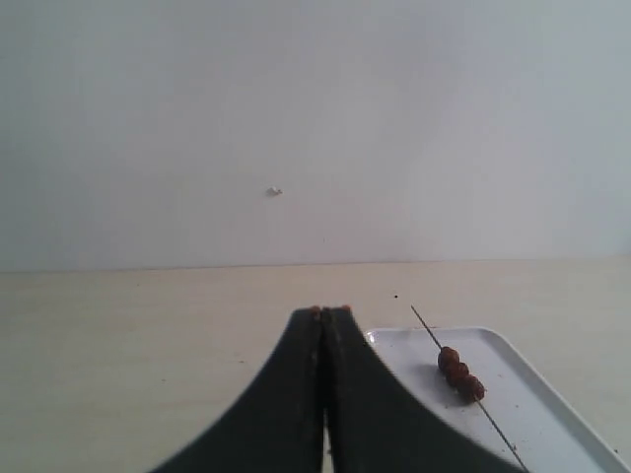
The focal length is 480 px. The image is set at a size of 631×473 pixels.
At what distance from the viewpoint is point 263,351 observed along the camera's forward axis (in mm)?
565

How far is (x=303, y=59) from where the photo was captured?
64.3 cm

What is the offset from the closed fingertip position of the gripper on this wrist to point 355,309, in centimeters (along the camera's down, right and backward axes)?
(10.1, 5.6, -55.5)

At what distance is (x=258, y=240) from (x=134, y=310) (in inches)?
8.16

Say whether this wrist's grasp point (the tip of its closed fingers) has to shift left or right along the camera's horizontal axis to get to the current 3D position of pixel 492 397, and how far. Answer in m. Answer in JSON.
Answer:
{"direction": "right", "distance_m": 0.191}

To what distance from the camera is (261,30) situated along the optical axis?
0.613 m

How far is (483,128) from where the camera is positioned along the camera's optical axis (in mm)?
761

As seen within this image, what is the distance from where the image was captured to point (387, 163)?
29.46 inches

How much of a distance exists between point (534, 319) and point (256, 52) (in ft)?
1.753

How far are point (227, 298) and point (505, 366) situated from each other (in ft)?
1.192

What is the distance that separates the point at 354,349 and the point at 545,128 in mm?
802

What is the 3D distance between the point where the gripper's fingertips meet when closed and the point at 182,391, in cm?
42.1

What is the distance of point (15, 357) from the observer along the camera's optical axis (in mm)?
515

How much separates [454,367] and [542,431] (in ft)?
0.331

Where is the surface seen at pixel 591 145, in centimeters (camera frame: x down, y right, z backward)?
(-11.7, 46.7, -82.6)

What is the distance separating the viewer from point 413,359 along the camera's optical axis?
1.900 feet

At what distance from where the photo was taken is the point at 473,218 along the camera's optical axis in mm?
838

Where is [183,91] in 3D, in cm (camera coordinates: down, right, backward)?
(-15.8, -16.6, -62.4)

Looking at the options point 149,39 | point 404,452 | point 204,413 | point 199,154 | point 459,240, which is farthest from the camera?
point 459,240

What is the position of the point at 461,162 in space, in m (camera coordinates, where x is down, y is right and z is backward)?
(-0.084, 0.238, -0.781)

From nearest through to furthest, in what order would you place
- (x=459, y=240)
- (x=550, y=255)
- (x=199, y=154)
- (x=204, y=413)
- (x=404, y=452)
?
(x=404, y=452) → (x=204, y=413) → (x=199, y=154) → (x=459, y=240) → (x=550, y=255)

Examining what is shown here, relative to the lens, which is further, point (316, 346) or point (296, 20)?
point (296, 20)

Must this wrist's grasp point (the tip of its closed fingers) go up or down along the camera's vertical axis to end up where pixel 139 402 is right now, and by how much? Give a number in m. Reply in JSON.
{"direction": "down", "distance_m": 0.149}

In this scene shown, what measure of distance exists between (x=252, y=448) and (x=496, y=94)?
0.762 m

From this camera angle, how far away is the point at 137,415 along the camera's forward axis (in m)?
0.457

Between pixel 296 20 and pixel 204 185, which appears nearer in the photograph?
pixel 296 20

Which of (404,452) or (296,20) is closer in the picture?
(404,452)
